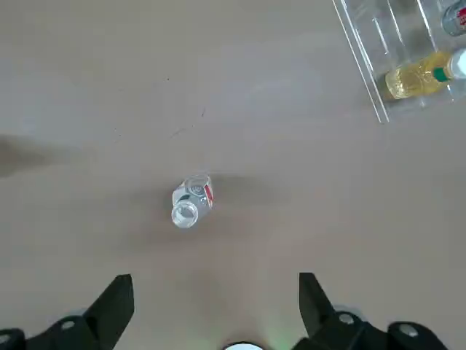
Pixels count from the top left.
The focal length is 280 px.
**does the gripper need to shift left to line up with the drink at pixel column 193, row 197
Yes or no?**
Yes.

